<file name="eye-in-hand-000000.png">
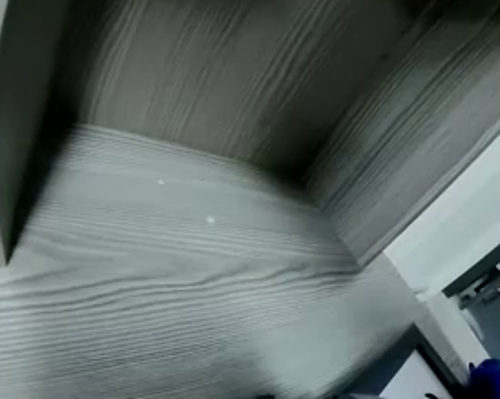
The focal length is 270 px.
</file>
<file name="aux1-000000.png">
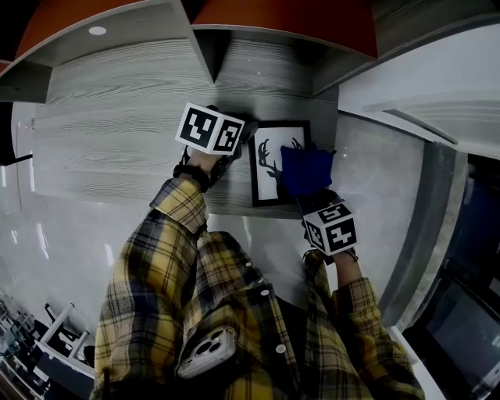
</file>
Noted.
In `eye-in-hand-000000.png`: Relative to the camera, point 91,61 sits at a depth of 174 millimeters.
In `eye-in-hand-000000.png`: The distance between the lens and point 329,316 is 150 millimeters.
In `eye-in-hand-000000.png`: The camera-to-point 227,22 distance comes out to 192 millimeters.
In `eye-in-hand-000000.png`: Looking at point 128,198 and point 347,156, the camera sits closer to point 128,198.
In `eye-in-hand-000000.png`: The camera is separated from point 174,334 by 100 millimeters.
